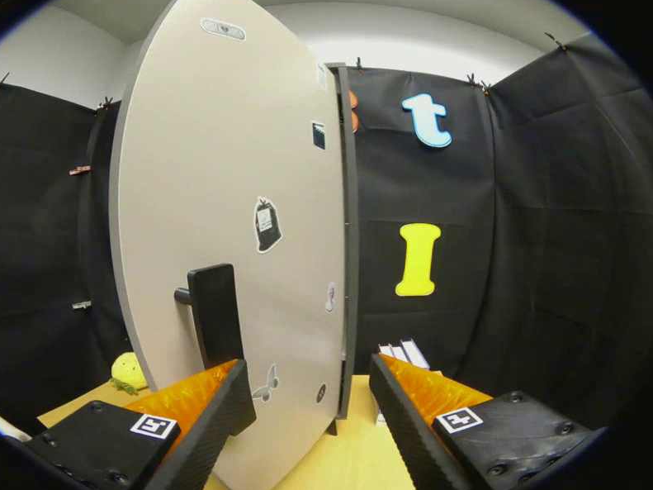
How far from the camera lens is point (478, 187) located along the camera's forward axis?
88.5 cm

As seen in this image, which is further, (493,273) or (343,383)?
(493,273)

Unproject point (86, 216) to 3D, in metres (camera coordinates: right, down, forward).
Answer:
(-1.009, -0.145, 0.802)

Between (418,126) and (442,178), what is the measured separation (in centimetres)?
23.8

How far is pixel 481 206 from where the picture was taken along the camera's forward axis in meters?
0.895

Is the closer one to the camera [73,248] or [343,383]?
[343,383]

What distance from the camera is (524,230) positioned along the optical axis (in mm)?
771

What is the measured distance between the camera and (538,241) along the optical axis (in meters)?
0.706

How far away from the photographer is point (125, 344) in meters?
0.868

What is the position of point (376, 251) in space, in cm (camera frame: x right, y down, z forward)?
(17.1, 2.6, 92.1)

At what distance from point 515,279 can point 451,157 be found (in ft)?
1.839

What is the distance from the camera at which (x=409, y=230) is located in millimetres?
911

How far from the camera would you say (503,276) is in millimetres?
856

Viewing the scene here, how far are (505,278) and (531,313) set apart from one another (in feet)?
0.641

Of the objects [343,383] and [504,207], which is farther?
[504,207]

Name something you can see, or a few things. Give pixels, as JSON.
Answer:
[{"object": "light wooden table", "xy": [348, 459]}, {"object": "black bar handle", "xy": [214, 311]}]

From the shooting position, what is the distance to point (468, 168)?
87.8cm

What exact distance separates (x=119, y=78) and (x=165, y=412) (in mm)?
1609
